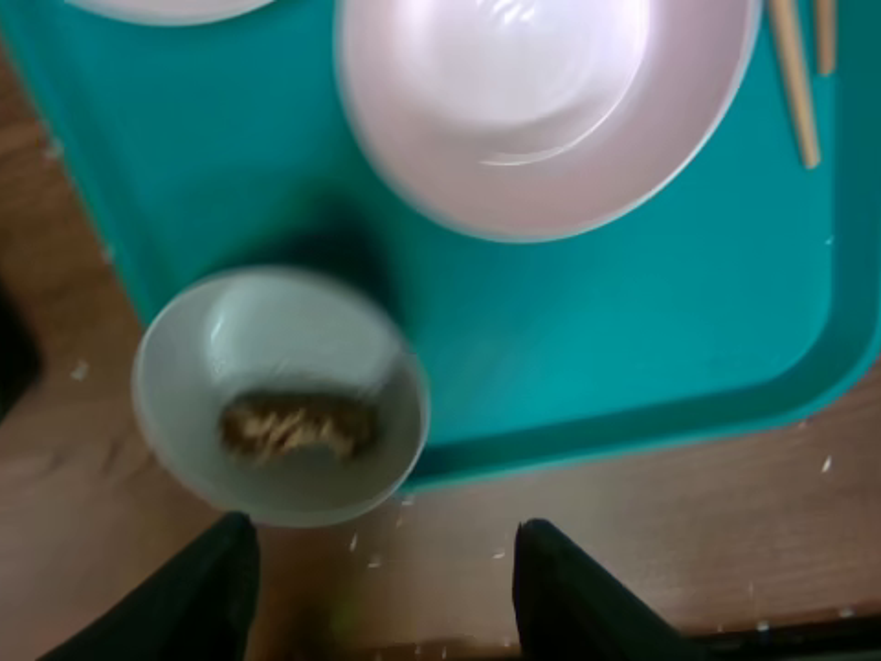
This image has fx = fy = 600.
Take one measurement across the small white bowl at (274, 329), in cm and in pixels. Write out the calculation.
Actual size ≈ 11.7 cm
Opposite edges: (140, 348), (422, 442)
Apparent size = √((422 − 140)² + (442 − 348)²) = 297 px
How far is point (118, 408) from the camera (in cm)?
31.0
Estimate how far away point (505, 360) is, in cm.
27.5
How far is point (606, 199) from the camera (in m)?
0.197
